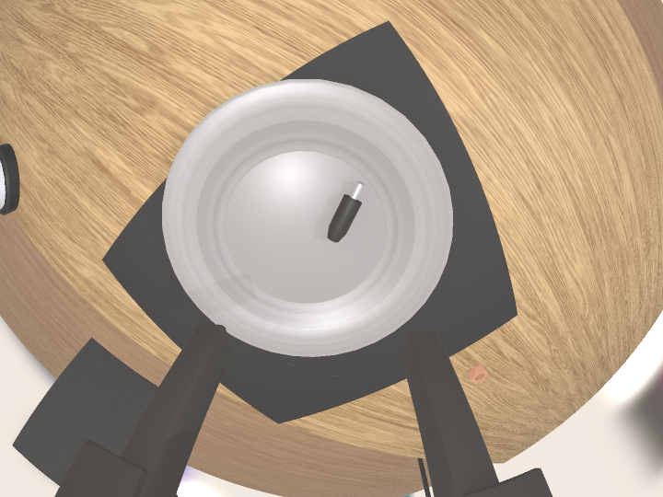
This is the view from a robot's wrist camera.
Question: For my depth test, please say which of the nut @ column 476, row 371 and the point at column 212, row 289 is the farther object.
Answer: nut @ column 476, row 371

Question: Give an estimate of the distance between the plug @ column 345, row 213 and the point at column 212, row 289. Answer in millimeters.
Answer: 110

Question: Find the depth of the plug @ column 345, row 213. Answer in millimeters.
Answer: 153

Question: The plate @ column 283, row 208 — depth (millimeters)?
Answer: 164

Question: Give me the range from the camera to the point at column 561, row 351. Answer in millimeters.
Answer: 246

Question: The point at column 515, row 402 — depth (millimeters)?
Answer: 287

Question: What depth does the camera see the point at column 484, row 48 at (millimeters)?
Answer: 122

